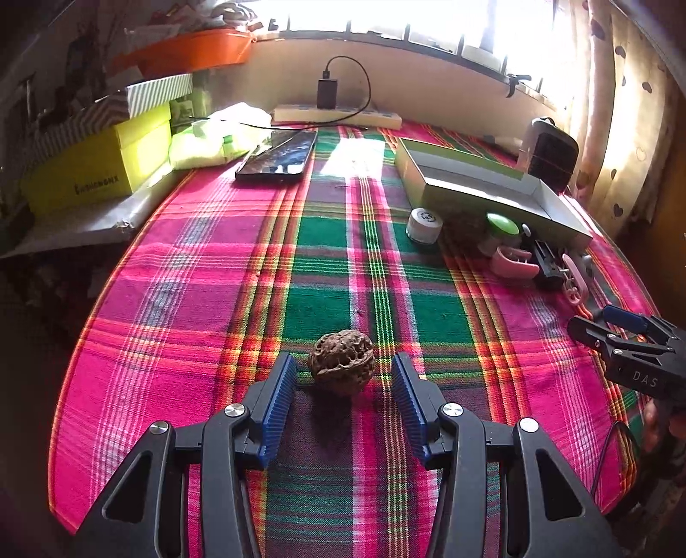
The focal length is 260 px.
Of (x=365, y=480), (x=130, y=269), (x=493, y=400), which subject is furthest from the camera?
(x=130, y=269)

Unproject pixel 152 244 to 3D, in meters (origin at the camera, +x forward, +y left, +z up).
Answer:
(0.176, 0.159, 0.040)

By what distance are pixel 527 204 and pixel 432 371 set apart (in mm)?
325

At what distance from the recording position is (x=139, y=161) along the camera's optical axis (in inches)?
9.04

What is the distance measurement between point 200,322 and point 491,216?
9.04 inches

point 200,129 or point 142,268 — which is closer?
point 142,268

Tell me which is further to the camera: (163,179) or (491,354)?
(163,179)

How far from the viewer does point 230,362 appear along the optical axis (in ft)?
0.41

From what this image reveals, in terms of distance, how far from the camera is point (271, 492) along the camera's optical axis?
0.09 metres

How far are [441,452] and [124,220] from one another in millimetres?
312

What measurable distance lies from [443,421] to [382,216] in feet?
0.60

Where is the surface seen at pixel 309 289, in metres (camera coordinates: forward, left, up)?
(0.161, 0.020, 0.002)

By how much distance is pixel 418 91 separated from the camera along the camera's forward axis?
19.37 inches

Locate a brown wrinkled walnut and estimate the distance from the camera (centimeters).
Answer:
(341, 359), 11.4 centimeters

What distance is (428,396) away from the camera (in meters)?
0.08

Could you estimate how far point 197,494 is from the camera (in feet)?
0.26

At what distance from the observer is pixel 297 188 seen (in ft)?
0.80

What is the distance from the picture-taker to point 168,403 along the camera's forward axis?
0.10 metres

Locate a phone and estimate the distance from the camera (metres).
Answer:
(279, 155), 0.281 metres
